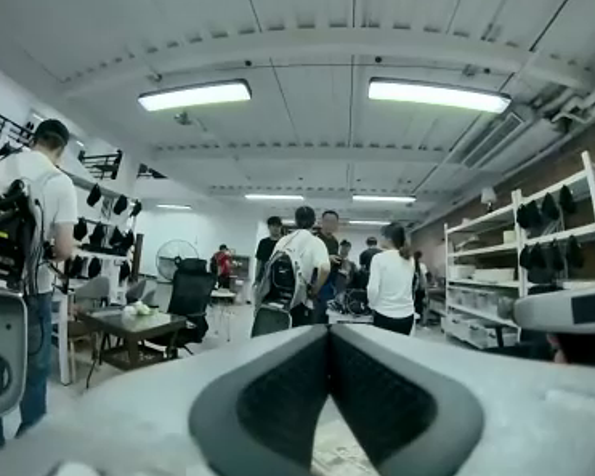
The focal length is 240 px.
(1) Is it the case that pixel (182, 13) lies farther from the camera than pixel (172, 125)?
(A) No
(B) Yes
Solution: A
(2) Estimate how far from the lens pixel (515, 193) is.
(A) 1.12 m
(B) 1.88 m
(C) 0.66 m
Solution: B
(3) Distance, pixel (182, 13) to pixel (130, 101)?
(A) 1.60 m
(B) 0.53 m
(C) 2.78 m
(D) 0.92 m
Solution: A
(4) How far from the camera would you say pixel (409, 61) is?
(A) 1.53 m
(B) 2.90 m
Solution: A
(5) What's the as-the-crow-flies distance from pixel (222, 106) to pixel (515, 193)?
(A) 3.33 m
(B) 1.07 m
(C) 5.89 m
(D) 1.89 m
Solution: A
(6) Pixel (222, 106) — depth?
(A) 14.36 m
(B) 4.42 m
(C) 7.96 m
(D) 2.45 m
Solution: D
